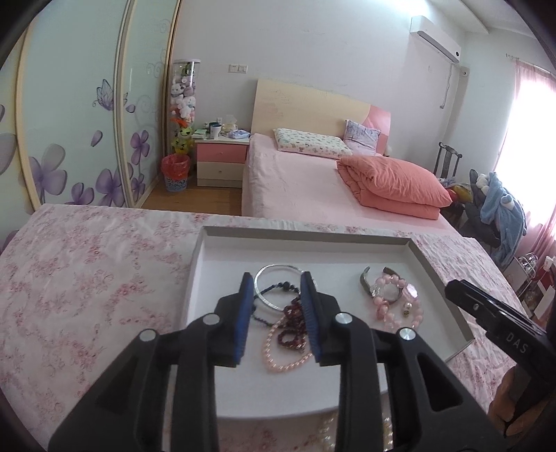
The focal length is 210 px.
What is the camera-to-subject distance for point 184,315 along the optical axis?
0.518 ft

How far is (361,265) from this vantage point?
28.4 centimetres

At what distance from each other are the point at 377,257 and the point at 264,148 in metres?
1.50

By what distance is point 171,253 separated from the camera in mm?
249

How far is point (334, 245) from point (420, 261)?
152 mm

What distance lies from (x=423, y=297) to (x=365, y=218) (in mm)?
832

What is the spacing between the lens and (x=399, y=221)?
107.3 centimetres

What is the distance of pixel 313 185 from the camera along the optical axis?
1223 mm

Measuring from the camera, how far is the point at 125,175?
1174 mm

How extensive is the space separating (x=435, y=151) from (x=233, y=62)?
282.2 centimetres

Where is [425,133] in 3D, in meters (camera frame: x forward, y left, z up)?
(2.122, -1.966, 1.237)

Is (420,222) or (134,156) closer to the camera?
(420,222)

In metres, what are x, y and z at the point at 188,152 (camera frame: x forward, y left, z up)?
(1.778, 0.825, 0.693)

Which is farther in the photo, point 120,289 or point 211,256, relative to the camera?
point 211,256

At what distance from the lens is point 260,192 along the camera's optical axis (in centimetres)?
107.2

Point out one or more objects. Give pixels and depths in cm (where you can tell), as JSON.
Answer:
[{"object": "white pearl strand", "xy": [326, 426]}, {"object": "folded orange quilt", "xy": [393, 187], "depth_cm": 102.7}, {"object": "white tray", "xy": [222, 250], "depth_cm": 25.9}, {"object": "pink pearl strand", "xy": [281, 362]}, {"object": "dark bead string", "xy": [278, 289]}, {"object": "dark red bead bracelet", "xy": [290, 329]}]

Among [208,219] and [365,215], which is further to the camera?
[365,215]
